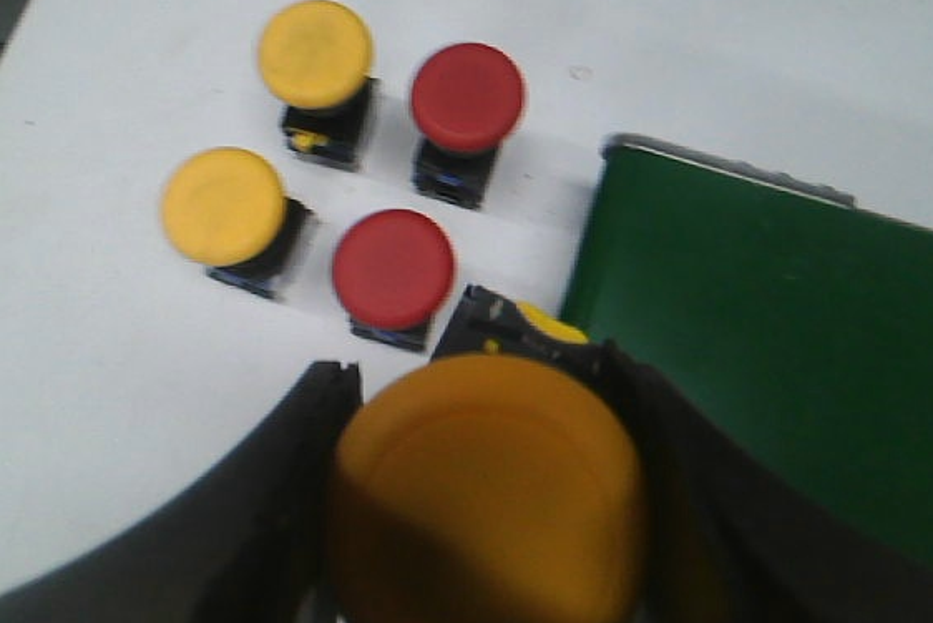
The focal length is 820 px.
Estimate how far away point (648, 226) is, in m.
0.26
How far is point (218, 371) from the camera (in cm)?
31.3
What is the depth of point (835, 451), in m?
0.25
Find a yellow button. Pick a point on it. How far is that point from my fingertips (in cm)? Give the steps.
Where the fingertips would meet: at (474, 465), depth ~ 11.6 cm
Yellow button: at (316, 49), depth ~ 26.9 cm
Forward = object depth - fingertip depth = 26.9 - 11.6 = 15.3 cm
Right of the fingertips ~ -5.3 cm
Down from the fingertips ~ -9.3 cm
Straight-line distance = sqrt(forward**2 + right**2 + down**2) = sqrt(15.3**2 + (-5.3)**2 + (-9.3)**2) = 18.7 cm
